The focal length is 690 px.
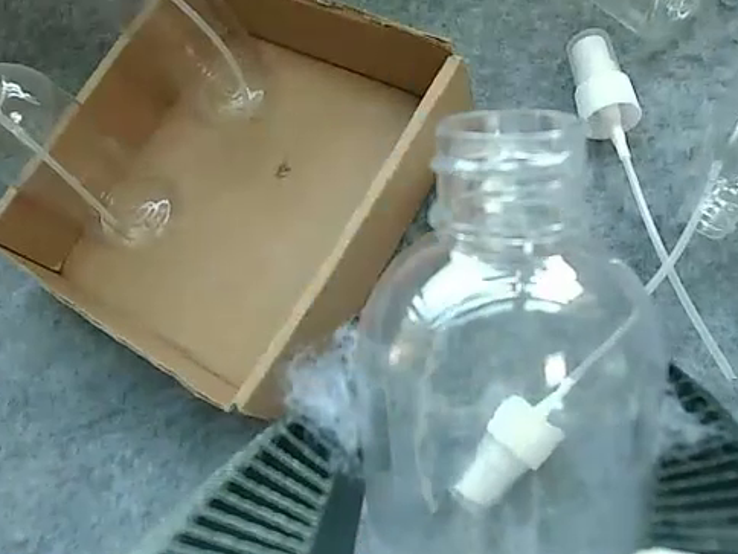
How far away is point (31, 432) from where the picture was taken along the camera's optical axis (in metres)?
0.302

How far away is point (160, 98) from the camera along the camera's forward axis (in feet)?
1.098

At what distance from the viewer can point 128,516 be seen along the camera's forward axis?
0.901ft

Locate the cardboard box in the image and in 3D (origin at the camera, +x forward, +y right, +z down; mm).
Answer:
(362, 241), at (248, -2, -13)

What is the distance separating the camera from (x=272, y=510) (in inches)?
3.81

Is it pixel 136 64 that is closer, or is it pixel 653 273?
pixel 653 273

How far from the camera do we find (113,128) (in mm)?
321

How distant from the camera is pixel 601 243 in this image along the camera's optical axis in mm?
254

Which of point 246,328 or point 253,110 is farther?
point 253,110

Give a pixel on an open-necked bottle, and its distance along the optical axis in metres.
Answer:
(505, 273), 0.101 metres

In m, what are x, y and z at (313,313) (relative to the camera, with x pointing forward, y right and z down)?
(0.242, -0.019, 0.013)

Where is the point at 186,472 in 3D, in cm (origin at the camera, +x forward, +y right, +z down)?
(27.3, -7.1, 7.6)

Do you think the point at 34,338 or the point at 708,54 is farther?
the point at 34,338

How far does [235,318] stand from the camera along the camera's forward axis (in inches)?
11.40

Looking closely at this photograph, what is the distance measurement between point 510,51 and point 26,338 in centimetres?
25.0

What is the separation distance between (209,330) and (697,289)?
19.1 centimetres

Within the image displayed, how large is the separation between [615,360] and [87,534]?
0.810 ft

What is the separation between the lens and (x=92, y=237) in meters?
0.326

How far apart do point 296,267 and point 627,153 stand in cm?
13.9
